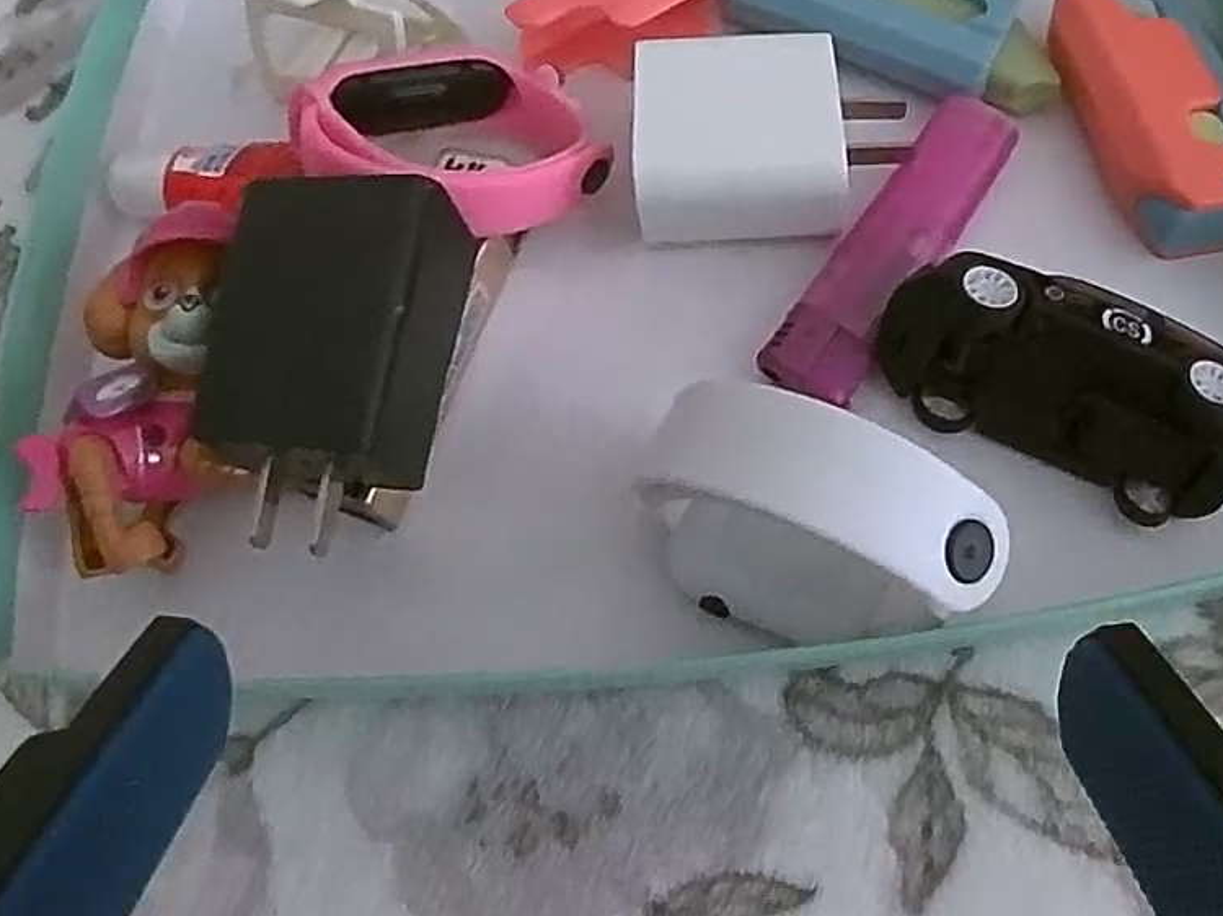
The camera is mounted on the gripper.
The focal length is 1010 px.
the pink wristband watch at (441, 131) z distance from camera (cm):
23
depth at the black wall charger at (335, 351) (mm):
164
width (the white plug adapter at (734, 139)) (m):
0.04
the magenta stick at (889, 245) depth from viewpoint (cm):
20
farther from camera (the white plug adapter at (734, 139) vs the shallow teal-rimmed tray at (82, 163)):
shallow teal-rimmed tray
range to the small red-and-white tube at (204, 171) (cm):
22
